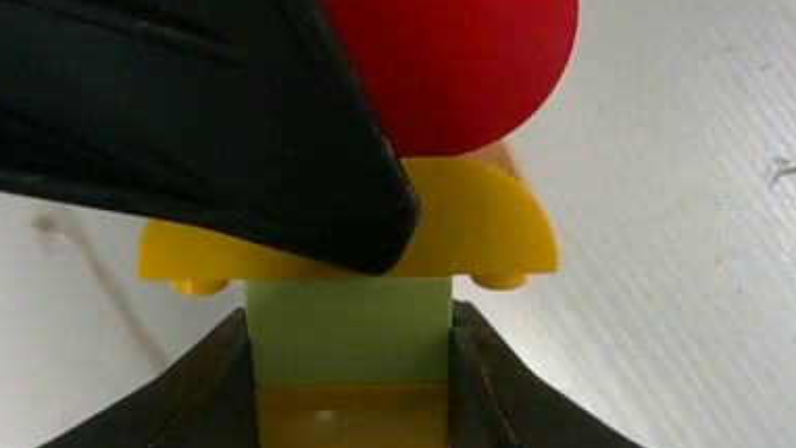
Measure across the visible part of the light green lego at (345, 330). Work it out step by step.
Physical span: about 3.1 cm
Edges: (249, 332), (449, 329)
Apparent span = sqrt((449 - 249)^2 + (332 - 329)^2) = 200 px
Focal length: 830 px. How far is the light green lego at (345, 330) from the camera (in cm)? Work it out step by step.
Distance = focal length * physical span / apparent span = 830 * 3.1 / 200 = 12.9 cm
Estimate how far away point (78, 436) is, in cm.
8.9
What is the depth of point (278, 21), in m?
0.097
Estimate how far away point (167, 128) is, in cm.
10.3
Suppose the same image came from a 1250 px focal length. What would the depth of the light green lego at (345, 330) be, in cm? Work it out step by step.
Distance = focal length * physical span / apparent span = 1250 * 3.1 / 200 = 19.4 cm
